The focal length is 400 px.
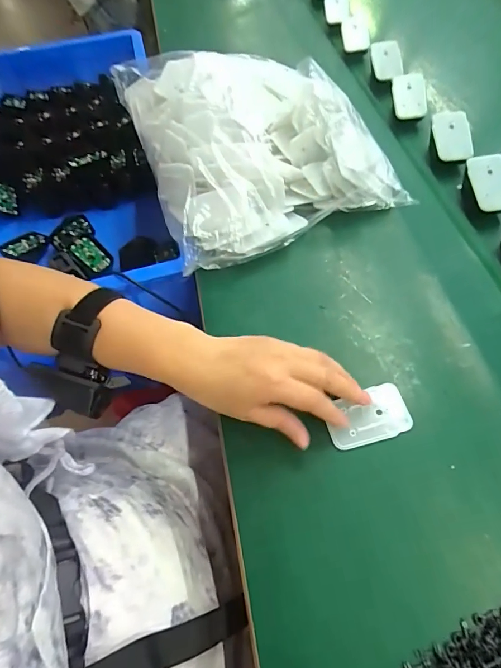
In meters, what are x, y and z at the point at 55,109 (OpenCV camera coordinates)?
(-0.337, -0.396, 0.698)

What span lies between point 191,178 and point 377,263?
0.229 meters

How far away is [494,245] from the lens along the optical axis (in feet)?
1.385

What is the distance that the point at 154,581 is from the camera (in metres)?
0.311

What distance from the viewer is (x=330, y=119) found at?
0.417m

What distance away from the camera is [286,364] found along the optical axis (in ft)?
1.004

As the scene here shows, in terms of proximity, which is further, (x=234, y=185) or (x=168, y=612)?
(x=234, y=185)

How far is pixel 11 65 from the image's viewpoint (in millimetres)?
727

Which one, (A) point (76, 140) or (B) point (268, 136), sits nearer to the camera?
(B) point (268, 136)

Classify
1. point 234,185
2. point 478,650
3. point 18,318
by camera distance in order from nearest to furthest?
point 478,650 < point 18,318 < point 234,185

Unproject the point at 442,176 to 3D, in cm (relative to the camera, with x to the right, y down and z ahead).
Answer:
(24.0, -19.7, 47.2)

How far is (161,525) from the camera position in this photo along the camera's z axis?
0.359 meters

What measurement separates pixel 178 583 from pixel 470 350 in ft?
1.052

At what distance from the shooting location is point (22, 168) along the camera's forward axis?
0.664 meters

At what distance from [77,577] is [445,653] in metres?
0.255

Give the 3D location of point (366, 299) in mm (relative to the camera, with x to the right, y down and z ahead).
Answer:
(121, -36, 398)

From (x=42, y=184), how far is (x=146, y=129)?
0.273m

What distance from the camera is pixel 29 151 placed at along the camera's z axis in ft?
2.174

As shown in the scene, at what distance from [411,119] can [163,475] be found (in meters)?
0.549

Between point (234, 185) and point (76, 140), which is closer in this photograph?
point (234, 185)

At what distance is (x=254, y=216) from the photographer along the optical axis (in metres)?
0.432

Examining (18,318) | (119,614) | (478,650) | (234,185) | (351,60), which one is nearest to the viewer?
(478,650)

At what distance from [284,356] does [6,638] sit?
216 mm
